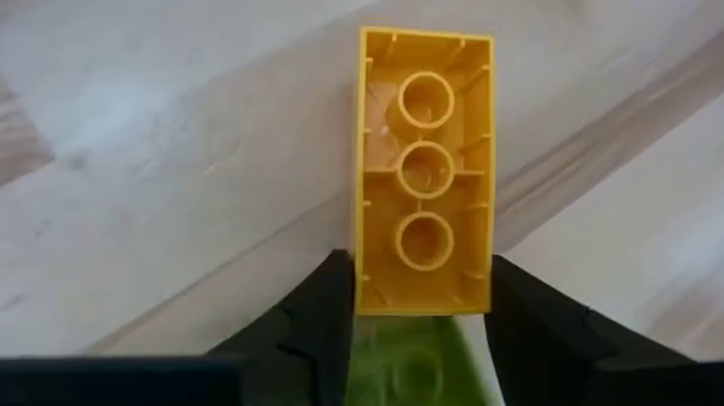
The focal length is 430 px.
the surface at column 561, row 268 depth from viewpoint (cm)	14.1
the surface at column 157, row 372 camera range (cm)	3.5
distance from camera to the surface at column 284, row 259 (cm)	12.1
